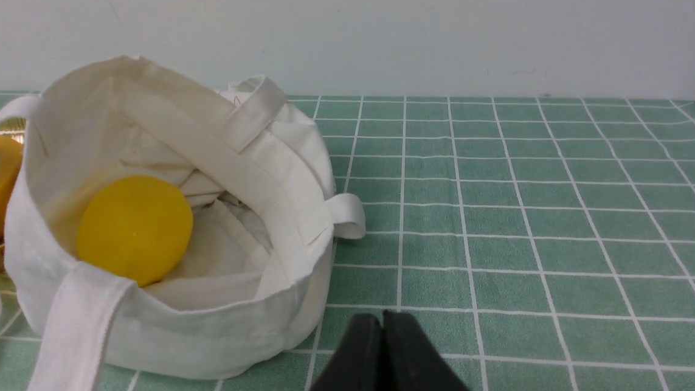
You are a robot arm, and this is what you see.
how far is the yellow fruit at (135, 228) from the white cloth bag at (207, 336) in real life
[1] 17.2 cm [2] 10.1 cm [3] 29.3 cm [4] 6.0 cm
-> 2
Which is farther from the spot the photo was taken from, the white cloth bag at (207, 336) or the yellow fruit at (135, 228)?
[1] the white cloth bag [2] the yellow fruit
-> 2
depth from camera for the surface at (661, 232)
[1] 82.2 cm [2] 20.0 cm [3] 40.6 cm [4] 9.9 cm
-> 3
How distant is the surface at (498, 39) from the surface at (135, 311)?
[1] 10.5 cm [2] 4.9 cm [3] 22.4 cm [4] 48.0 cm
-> 4
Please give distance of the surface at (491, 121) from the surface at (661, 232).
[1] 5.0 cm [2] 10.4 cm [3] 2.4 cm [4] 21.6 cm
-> 4
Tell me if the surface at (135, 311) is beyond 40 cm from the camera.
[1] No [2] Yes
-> 1
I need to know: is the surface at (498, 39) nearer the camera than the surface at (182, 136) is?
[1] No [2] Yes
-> 1
